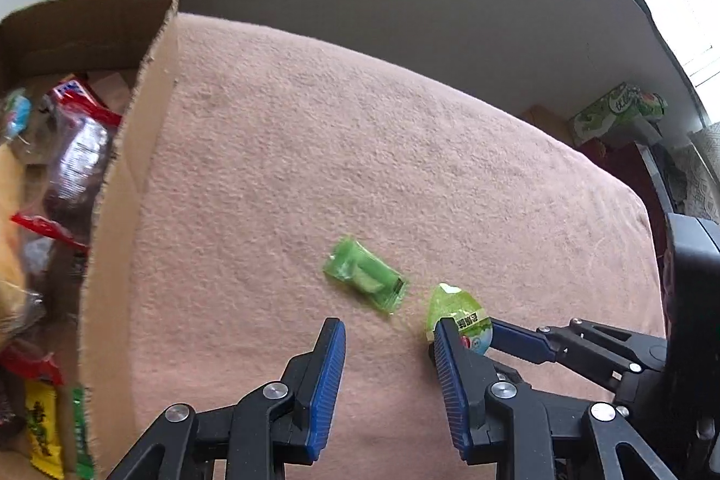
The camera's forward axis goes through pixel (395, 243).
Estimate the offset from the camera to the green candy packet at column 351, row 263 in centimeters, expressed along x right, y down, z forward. (-2.2, 1.2, 18.1)
